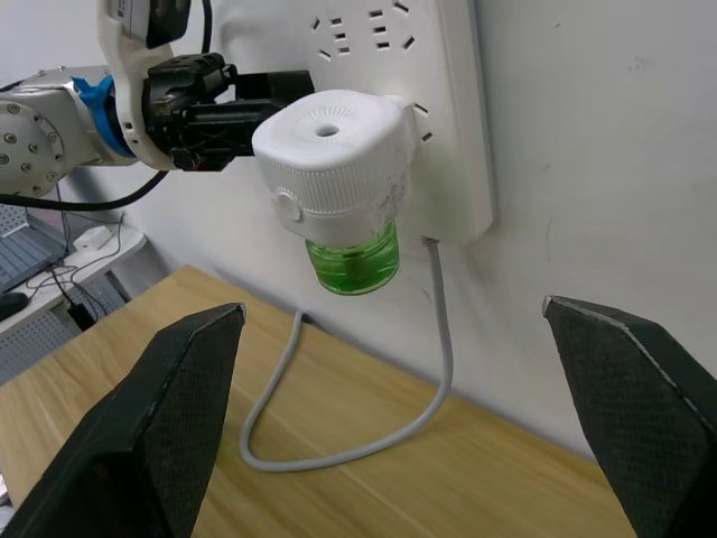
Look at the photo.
Input: How far off is pixel (308,450) from whoever took this picture (metres)?
Output: 0.360 m or so.
Input: Please determine how far apart pixel (550,181) and pixel (468,454) are. Give it in metres.
Output: My estimate is 0.217 m.
Input: Range to pixel (468,454) (metres)?
Output: I'd say 0.331 m.
Input: dist pixel (114,28) to pixel (308,450) (metres)?
Output: Roughly 0.314 m.
